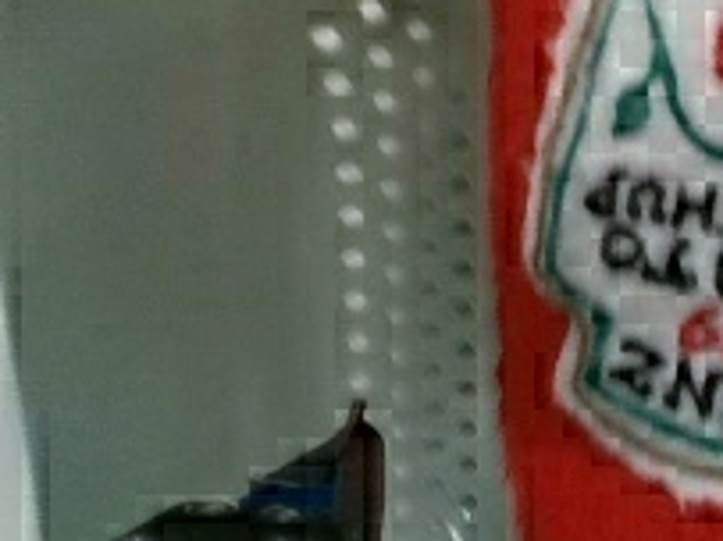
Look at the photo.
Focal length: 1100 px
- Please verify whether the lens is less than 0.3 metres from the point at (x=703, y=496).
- yes
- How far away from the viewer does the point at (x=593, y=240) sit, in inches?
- Roughly 5.4 inches from the viewpoint.
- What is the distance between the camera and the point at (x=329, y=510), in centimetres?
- Roughly 12.4 centimetres.
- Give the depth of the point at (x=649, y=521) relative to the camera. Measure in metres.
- Depth: 0.147 metres.
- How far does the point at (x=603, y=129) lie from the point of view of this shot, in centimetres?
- Roughly 13.3 centimetres.
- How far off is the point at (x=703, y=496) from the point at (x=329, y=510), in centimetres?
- roughly 5.3 centimetres
